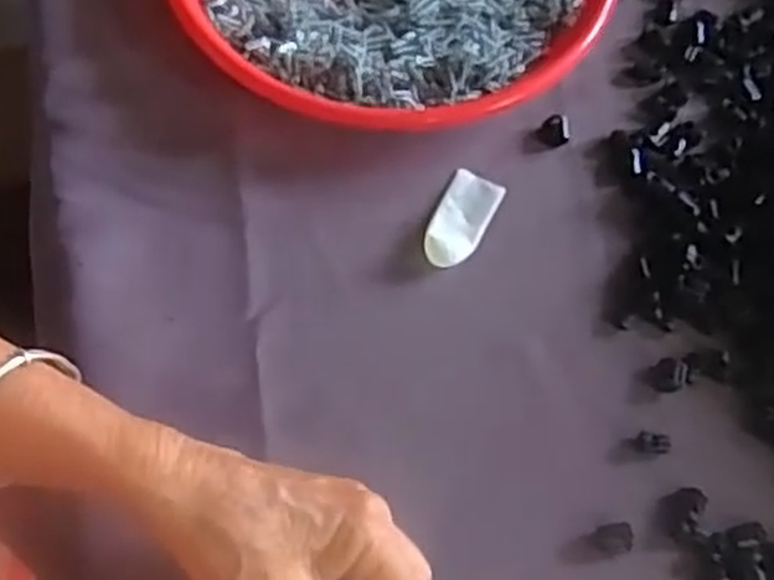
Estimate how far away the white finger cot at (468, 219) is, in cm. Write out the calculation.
Endpoints: (483, 178), (434, 269)
True size: about 5.1 cm
Size in the image = sqrt((483 - 434)^2 + (269 - 178)^2) = 103 px
Focal length: about 900 px
Distance = focal length * true size / size in the image = 900 * 5.1 / 103 = 44.6 cm
